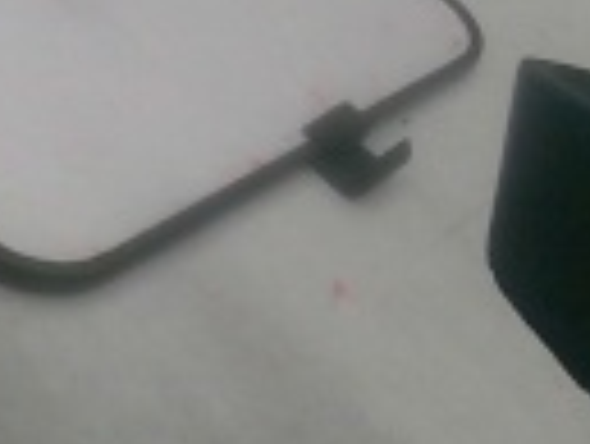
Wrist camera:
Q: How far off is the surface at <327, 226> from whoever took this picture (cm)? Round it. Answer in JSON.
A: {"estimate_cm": 21}
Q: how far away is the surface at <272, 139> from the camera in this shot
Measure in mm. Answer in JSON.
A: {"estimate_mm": 211}
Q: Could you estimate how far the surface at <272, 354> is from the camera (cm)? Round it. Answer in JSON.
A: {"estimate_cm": 18}
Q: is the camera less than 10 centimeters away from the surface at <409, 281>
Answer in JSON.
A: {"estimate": false}
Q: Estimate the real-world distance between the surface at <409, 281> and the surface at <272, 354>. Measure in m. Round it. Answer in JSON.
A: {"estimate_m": 0.04}
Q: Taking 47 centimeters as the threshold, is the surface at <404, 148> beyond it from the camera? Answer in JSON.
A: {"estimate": false}
